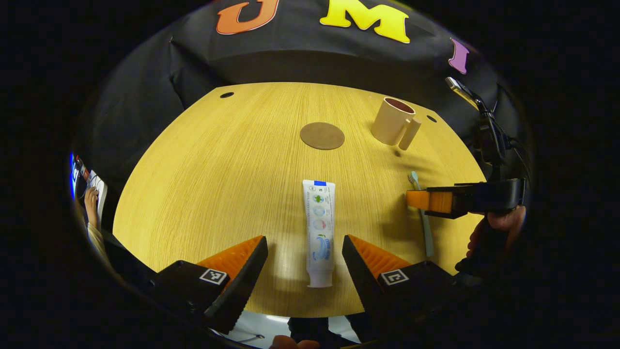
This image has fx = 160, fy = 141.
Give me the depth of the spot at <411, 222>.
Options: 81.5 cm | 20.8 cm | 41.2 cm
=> 20.8 cm
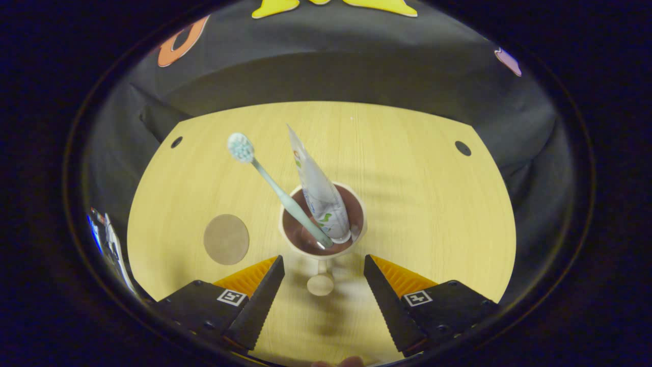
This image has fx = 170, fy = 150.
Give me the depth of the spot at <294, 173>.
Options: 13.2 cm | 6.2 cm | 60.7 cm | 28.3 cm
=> 28.3 cm
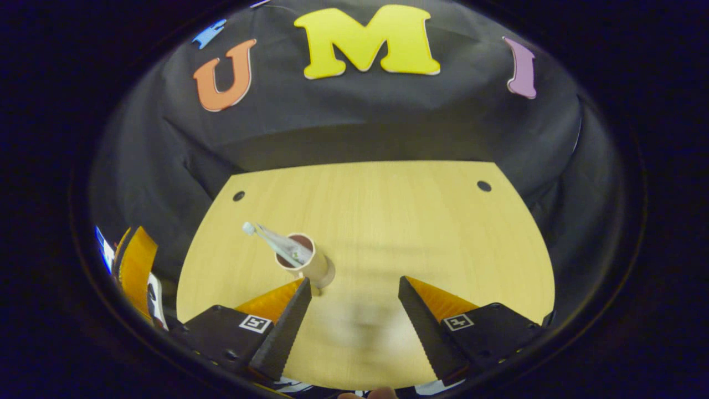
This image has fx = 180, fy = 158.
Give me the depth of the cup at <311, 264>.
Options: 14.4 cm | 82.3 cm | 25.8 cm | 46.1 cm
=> 25.8 cm
